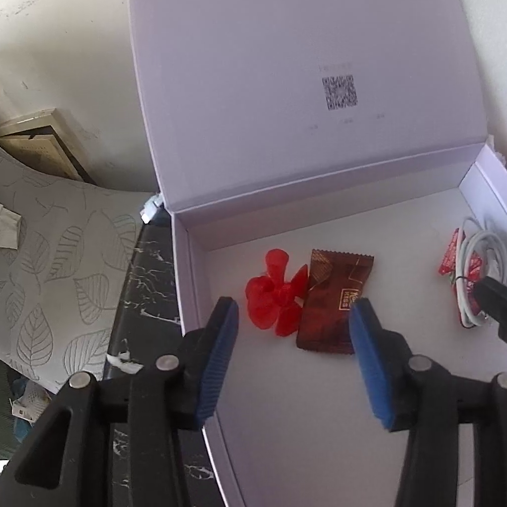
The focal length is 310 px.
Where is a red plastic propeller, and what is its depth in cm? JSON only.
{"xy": [273, 297], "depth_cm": 16.9}
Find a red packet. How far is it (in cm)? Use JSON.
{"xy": [450, 257], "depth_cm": 18.6}
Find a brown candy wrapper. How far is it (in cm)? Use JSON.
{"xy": [335, 305], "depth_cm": 18.0}
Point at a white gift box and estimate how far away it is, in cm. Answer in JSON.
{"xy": [191, 250], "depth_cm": 17.9}
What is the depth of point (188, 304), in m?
0.15
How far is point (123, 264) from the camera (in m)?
0.52
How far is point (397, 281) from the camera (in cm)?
19.7
